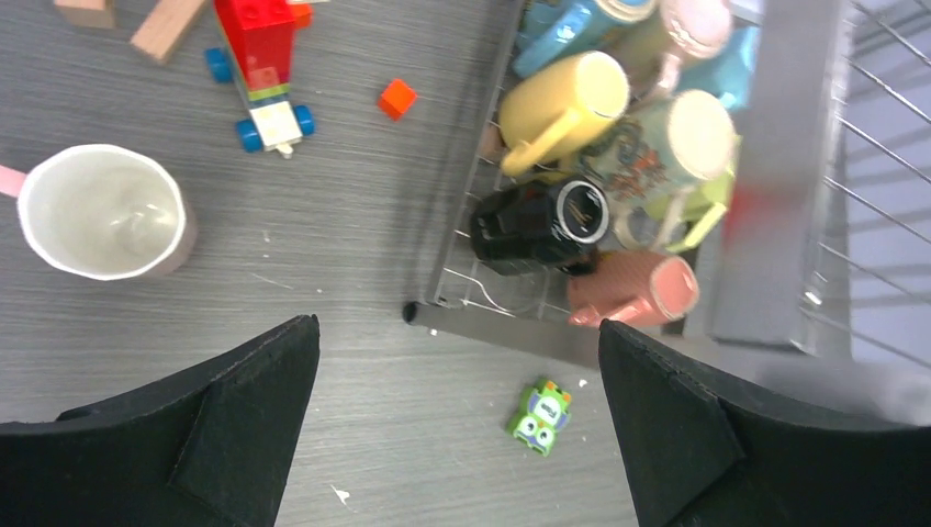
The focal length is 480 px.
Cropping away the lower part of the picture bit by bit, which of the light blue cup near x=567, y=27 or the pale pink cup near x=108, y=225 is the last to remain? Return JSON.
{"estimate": "the light blue cup"}
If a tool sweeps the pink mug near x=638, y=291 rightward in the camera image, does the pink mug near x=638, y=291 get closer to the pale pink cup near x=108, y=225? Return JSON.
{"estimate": "no"}
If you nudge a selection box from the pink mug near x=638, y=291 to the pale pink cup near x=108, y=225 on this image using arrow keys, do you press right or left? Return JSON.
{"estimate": "left"}
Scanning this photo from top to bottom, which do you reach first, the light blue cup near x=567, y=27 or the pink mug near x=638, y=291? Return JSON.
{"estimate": "the light blue cup"}
